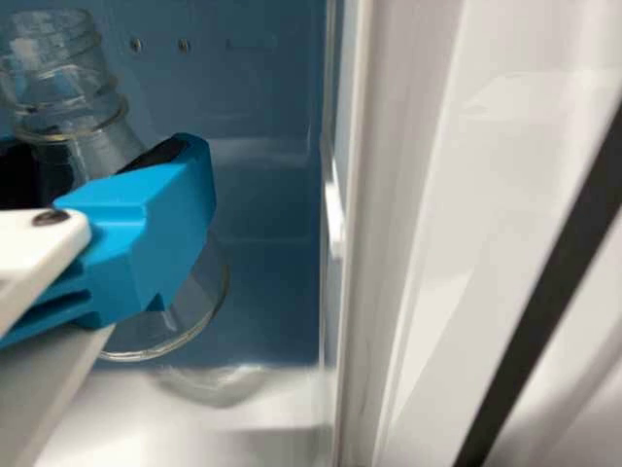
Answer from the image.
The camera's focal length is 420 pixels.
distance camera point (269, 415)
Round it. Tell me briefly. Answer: About 25cm from the camera.
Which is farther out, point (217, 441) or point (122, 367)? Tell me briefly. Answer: I think point (122, 367).
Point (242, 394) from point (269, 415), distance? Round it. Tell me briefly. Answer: Best guess: 2cm.
